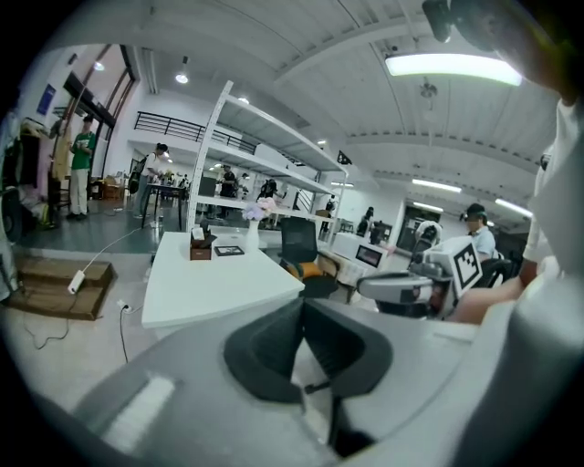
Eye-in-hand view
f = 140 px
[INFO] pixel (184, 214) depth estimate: 2.91 meters
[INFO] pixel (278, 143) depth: 1.62 meters
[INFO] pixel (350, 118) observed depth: 2.00 meters
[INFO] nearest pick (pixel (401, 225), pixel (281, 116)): pixel (281, 116)
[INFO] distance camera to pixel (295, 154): 1.92 meters
